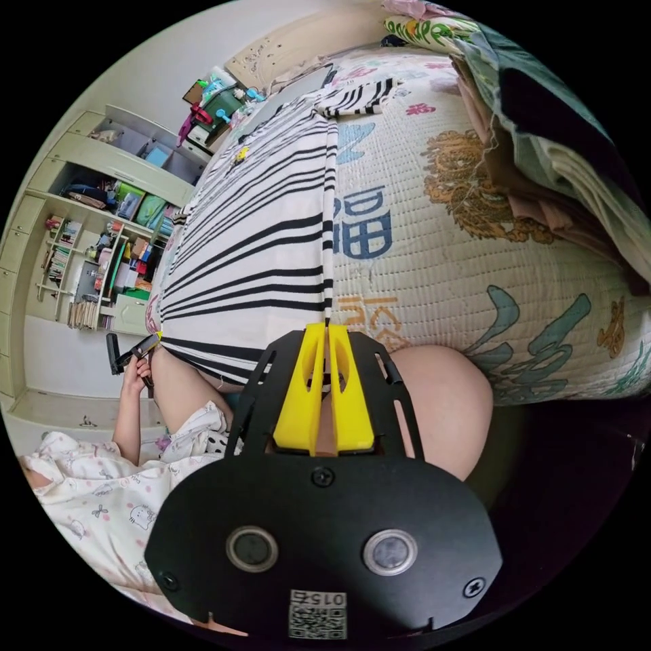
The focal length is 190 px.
What depth does the camera see point (314, 180) at (cm)? No need to be exact.
24
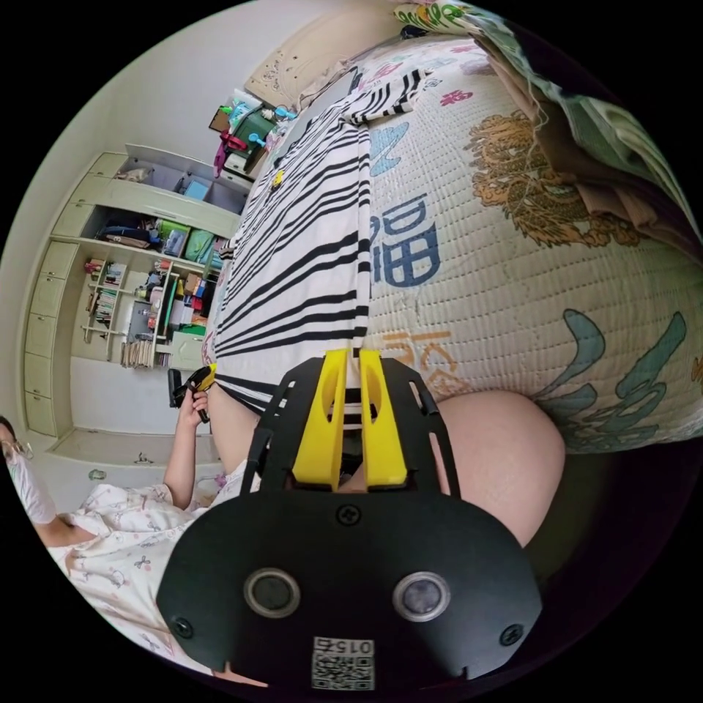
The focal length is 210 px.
What depth does the camera see point (395, 201) at (cm)? No need to be exact.
19
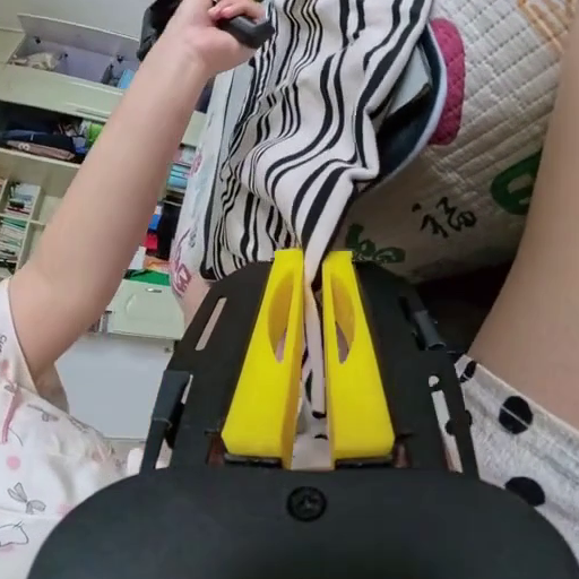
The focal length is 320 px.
What depth does the camera see point (139, 3) at (cm)? No need to be exact.
215
